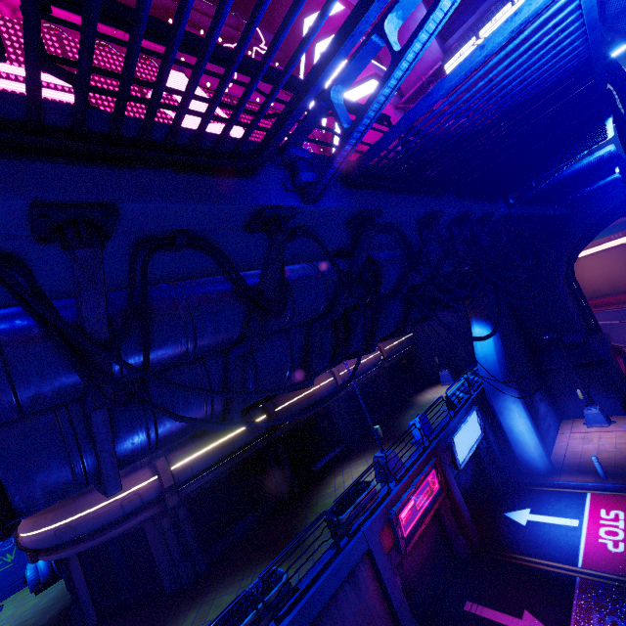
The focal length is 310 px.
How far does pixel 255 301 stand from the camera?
10.8 ft

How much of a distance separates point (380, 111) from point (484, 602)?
16.1 metres

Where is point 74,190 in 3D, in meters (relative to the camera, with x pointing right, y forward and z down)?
(-1.34, 1.77, -0.69)

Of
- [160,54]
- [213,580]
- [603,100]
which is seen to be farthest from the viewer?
[213,580]

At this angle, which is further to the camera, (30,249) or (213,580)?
(213,580)

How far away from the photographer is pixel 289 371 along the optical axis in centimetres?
509

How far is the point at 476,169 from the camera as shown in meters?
5.05

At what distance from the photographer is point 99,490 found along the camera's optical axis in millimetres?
3695

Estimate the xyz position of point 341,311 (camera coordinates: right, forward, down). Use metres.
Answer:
(0.43, 4.62, -0.02)

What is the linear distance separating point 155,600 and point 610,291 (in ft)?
191

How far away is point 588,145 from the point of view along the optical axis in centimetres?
637

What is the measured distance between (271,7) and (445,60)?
92.2ft

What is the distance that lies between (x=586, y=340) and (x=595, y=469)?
7716 millimetres

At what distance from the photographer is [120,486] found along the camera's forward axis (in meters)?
3.37

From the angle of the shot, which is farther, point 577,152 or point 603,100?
point 577,152

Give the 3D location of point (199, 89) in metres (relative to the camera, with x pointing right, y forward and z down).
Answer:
(-6.66, 18.30, -13.07)

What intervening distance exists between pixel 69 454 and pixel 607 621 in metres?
15.1

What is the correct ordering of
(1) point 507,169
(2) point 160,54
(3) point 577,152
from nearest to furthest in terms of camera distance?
1. (2) point 160,54
2. (1) point 507,169
3. (3) point 577,152

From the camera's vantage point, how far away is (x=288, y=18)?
5.19 ft

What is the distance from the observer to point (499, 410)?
17.0 m

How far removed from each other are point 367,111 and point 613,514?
18.5 metres

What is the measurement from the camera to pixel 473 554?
44.5 ft

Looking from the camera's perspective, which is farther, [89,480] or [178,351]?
[89,480]
